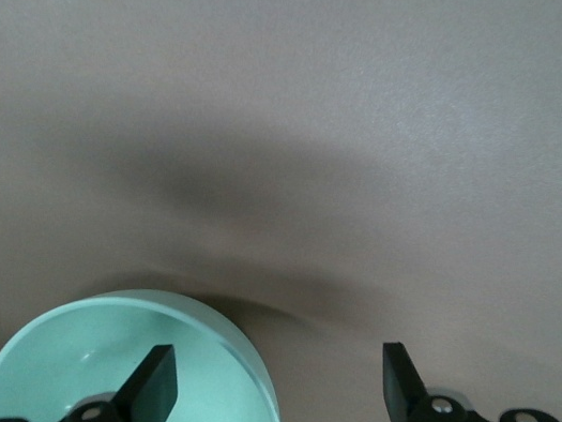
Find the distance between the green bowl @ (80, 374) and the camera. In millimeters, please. Roughly 221 mm from the viewpoint.
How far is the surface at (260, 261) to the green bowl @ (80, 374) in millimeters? Around 110 mm, point to point.
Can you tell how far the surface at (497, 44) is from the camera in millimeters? 186 mm, roughly.
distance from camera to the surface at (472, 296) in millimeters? The camera is 207 mm from the surface at (472, 296).
